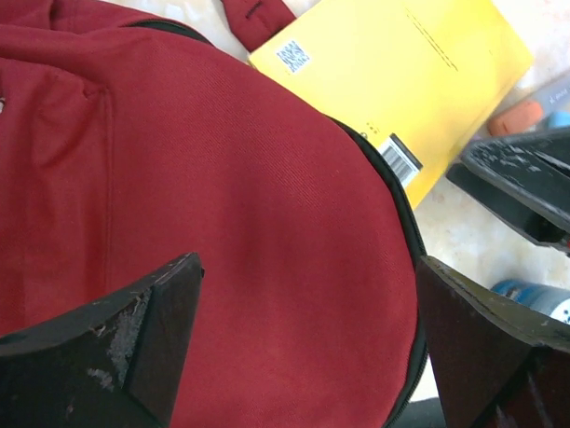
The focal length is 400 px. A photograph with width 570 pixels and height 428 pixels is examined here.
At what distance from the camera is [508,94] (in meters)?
0.35

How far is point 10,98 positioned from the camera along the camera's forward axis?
8.85 inches

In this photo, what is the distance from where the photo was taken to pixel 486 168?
0.21 meters

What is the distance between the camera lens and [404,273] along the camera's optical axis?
19.4 cm

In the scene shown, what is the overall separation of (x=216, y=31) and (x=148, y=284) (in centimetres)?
25.2

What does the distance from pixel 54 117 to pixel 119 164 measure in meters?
0.04

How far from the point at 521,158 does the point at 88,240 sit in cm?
23.8

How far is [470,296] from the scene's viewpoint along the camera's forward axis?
0.10 meters

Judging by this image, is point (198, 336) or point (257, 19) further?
point (257, 19)

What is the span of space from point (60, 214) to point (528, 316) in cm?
22.9

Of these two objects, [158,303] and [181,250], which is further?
[181,250]

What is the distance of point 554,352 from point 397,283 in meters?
0.13

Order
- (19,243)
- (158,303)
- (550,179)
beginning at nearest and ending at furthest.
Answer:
(158,303), (550,179), (19,243)

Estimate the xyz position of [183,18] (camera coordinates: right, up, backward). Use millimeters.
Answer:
(-76, 146, -302)

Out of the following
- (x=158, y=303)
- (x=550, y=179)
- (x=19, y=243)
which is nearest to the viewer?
(x=158, y=303)

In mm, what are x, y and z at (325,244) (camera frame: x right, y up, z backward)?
(21, -16, -207)

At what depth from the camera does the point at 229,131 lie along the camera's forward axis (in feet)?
0.72

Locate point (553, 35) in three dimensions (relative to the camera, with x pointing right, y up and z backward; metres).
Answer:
(0.251, 0.166, -0.359)

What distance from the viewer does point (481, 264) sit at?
34.2 centimetres

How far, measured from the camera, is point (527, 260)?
1.150 ft

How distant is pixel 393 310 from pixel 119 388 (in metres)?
0.14

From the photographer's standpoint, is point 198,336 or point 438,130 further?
point 438,130

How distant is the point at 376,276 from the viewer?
19.6cm
